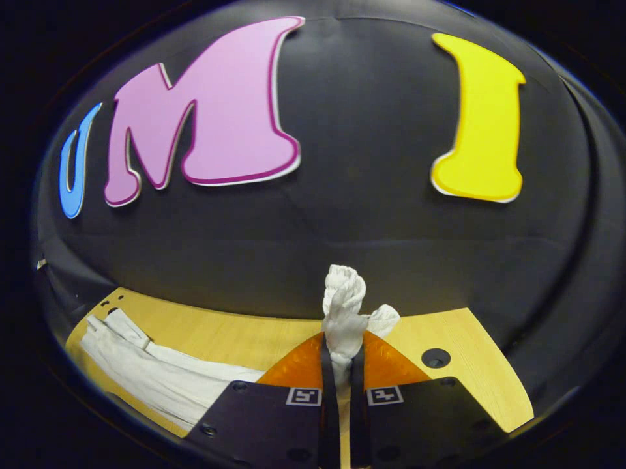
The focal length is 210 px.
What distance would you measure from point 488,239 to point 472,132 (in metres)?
0.211

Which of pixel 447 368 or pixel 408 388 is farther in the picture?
pixel 447 368

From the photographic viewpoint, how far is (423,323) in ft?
1.206

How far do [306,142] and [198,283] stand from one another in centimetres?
37.1

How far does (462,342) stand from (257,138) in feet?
1.745

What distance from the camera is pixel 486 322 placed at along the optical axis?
35.2 centimetres

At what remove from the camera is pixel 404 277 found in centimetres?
32.9

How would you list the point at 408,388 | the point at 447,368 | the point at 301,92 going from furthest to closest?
the point at 447,368 → the point at 301,92 → the point at 408,388

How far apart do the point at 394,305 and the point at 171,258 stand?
0.466m

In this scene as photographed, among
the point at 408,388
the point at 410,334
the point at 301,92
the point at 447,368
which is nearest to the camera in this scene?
the point at 408,388

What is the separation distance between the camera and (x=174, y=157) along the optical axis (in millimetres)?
236

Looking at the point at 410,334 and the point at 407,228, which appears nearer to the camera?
the point at 407,228

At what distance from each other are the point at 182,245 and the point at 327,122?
321mm

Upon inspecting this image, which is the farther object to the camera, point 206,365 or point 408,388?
point 206,365

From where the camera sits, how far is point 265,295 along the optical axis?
38.1 cm

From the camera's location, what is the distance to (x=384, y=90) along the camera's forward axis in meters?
0.178

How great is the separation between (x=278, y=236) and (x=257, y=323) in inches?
10.38

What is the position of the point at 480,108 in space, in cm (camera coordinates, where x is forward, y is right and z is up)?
(15.9, 21.6, 20.0)

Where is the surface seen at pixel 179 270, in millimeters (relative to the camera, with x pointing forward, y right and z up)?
(365, -281, -80)

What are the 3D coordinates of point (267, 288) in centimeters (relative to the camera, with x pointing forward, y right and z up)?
(36.8, -8.7, -11.1)

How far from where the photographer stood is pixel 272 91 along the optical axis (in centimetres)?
18.8

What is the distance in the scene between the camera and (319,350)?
0.105 metres

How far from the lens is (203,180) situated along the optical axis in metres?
0.252
